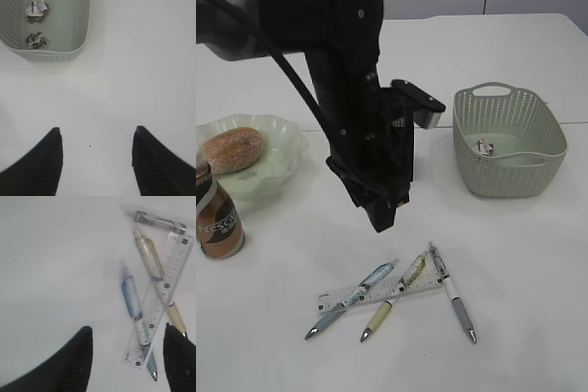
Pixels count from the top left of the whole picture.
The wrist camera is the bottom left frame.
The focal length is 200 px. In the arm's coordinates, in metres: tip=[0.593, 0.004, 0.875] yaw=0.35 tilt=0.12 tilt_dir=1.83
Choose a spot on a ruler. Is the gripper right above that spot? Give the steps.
Ruler: at (161, 302)
Where the gripper would land: (126, 292)
Gap right in the picture ≈ 0.040 m
Gap up in the picture ≈ -0.013 m
Picture right, in the arm's axes = (cos(yaw), sin(yaw)) = (cos(0.35), sin(0.35)) = (0.939, 0.343)
Picture up, in the arm's axes = (-sin(yaw), cos(yaw)) = (-0.343, 0.939)
Move = gap right × picture right + gap up × picture up = 0.040 × (0.939, 0.343) + (-0.013) × (-0.343, 0.939) = (0.042, 0.002) m
New position = tip + move = (0.593, 0.004) + (0.042, 0.002) = (0.635, 0.006) m
Distance to move = √(0.042² + 0.002²) = 0.042 m
Lined up (within 0.02 m)? 0.042 ≥ 0.02, so no
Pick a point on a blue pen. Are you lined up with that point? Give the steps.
Blue pen: at (131, 296)
Where the gripper would land: (126, 292)
Gap right in the picture ≈ 0.006 m
Gap up in the picture ≈ -0.004 m
Picture right, in the arm's axes = (cos(yaw), sin(yaw)) = (cos(0.35), sin(0.35)) = (0.939, 0.343)
Picture up, in the arm's axes = (-sin(yaw), cos(yaw)) = (-0.343, 0.939)
Move = gap right × picture right + gap up × picture up = 0.006 × (0.939, 0.343) + (-0.004) × (-0.343, 0.939) = (0.007, -0.002) m
New position = tip + move = (0.593, 0.004) + (0.007, -0.002) = (0.600, 0.002) m
Distance to move = √(0.007² + (-0.002)²) = 0.007 m
Lined up (within 0.02 m)? 0.007 < 0.02, so yes
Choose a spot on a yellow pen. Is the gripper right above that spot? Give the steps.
Yellow pen: at (150, 257)
Where the gripper would land: (126, 292)
Gap right in the picture ≈ 0.025 m
Gap up in the picture ≈ 0.040 m
Picture right, in the arm's axes = (cos(yaw), sin(yaw)) = (cos(0.35), sin(0.35)) = (0.939, 0.343)
Picture up, in the arm's axes = (-sin(yaw), cos(yaw)) = (-0.343, 0.939)
Move = gap right × picture right + gap up × picture up = 0.025 × (0.939, 0.343) + 0.040 × (-0.343, 0.939) = (0.010, 0.046) m
New position = tip + move = (0.593, 0.004) + (0.010, 0.046) = (0.603, 0.050) m
Distance to move = √(0.010² + 0.046²) = 0.047 m
Lined up (within 0.02 m)? 0.047 ≥ 0.02, so no
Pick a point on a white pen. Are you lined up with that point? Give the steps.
White pen: at (190, 231)
Where the gripper would land: (126, 292)
Gap right in the picture ≈ 0.066 m
Gap up in the picture ≈ 0.066 m
Picture right, in the arm's axes = (cos(yaw), sin(yaw)) = (cos(0.35), sin(0.35)) = (0.939, 0.343)
Picture up, in the arm's axes = (-sin(yaw), cos(yaw)) = (-0.343, 0.939)
Move = gap right × picture right + gap up × picture up = 0.066 × (0.939, 0.343) + 0.066 × (-0.343, 0.939) = (0.039, 0.085) m
New position = tip + move = (0.593, 0.004) + (0.039, 0.085) = (0.632, 0.089) m
Distance to move = √(0.039² + 0.085²) = 0.094 m
Lined up (within 0.02 m)? 0.094 ≥ 0.02, so no
